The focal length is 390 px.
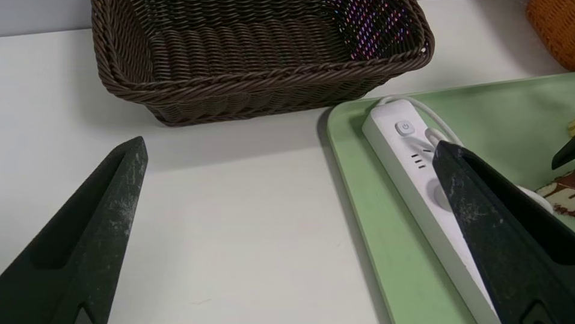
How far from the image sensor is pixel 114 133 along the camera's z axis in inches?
15.19

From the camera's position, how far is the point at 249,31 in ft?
1.525

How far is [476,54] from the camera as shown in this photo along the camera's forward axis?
0.510 metres

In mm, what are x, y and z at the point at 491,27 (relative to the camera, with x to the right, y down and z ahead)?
(274, -182, 541)

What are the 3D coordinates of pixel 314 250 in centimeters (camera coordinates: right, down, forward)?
(2.3, 7.9, 35.3)

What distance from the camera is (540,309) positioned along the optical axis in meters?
0.080

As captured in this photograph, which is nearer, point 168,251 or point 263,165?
point 168,251

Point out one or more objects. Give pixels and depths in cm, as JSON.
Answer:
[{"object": "white power strip", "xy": [404, 147], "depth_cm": 38.0}]

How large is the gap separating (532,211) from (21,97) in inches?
18.20

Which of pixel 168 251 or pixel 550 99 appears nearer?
pixel 168 251

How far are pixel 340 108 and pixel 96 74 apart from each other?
27.3 centimetres

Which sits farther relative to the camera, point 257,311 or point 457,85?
point 457,85

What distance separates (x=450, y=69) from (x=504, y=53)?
8.9 cm

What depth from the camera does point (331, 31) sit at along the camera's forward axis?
0.479 m

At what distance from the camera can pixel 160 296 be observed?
31.5 cm

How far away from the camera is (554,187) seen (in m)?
0.376

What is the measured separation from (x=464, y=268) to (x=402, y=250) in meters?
0.052

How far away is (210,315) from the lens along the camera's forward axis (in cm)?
31.3
